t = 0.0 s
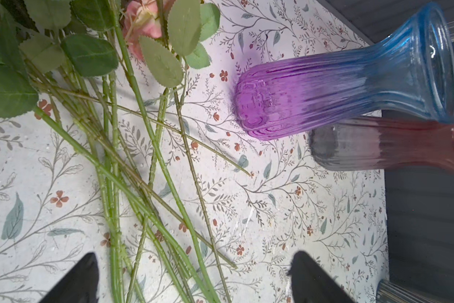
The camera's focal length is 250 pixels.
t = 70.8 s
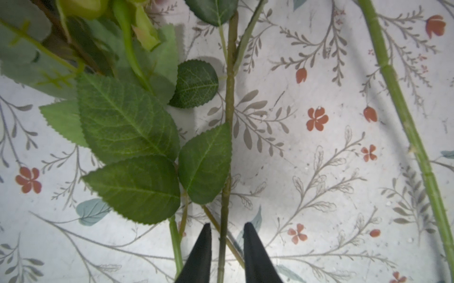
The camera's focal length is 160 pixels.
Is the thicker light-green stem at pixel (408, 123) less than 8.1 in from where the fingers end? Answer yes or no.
yes

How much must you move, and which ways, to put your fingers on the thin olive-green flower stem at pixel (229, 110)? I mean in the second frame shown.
The fingertips will meet the thin olive-green flower stem at pixel (229, 110) after a gripper-frame move of 0.1 in to the right, 2.2 in up and 1.9 in forward.

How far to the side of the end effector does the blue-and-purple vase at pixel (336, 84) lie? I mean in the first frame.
For the fingers to line up with the blue-and-purple vase at pixel (336, 84), the hand should shift 6.0 in to the right.

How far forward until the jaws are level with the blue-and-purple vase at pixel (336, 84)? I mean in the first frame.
The axial distance from the jaws to the blue-and-purple vase at pixel (336, 84) is 7.3 in.

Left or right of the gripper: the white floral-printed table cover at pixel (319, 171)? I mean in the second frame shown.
Aligning the TCP with the white floral-printed table cover at pixel (319, 171) requires a shift to the right.

